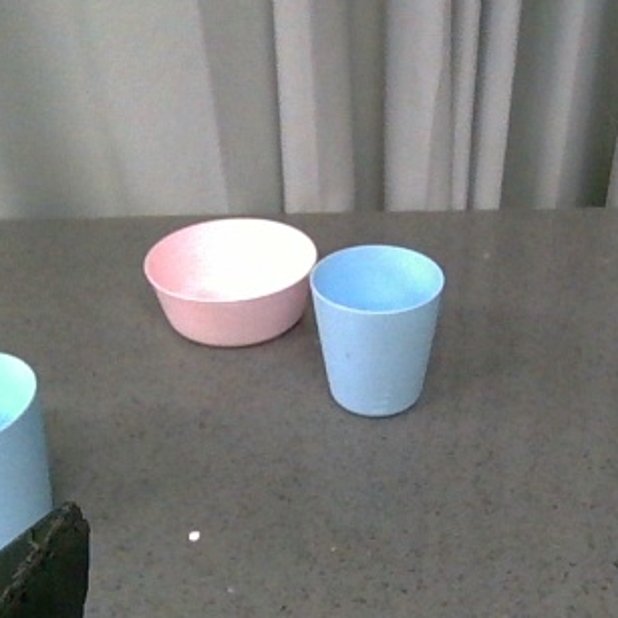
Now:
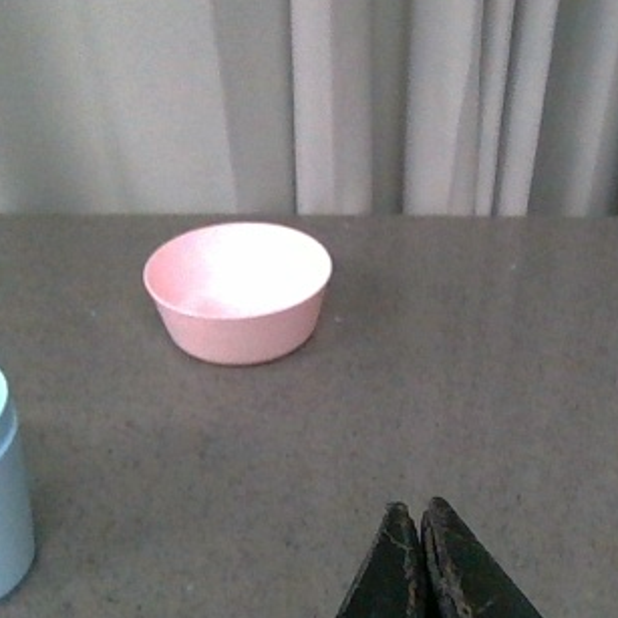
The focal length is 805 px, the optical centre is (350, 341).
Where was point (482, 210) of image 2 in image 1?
[457, 204]
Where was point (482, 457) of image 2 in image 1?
[457, 420]
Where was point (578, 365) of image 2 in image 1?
[546, 339]
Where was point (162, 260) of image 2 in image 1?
[160, 253]
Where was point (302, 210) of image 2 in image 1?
[290, 209]
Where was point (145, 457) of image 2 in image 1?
[150, 428]
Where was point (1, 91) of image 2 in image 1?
[5, 103]
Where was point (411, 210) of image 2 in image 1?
[391, 206]
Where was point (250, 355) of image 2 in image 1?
[244, 337]
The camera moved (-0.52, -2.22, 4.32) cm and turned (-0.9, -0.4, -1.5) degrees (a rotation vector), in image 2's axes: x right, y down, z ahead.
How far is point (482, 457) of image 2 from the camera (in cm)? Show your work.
In image 1: (457, 420)
Lens distortion: small
Corrected for the turn = (457, 420) rotated by (0.9, 0.4, 1.5) degrees = (461, 410)
Parallax in y = 410 - 457 = -47 px
Pixels from centre = 410 - 341 = 69 px
Depth = (focal length * move down - pixels from centre * move ahead) / parallax = (805 * (-2.22) - 69 * 4.32) / (-47) = (-1787.1 - 298.08) / (-47) = -2085.18 / (-47) = 44.4 cm
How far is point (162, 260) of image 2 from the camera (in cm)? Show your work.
In image 1: (160, 253)
Lens distortion: small
Corrected for the turn = (160, 253) rotated by (0.9, 0.4, 1.5) degrees = (168, 235)
Parallax in y = 235 - 260 = -25 px
Pixels from centre = 235 - 341 = -106 px
Depth = (focal length * move down - pixels from centre * move ahead) / parallax = (805 * (-2.22) - (-106) * 4.32) / (-25) = (-1787.1 - (-457.92)) / (-25) = -1329.18 / (-25) = 53.2 cm
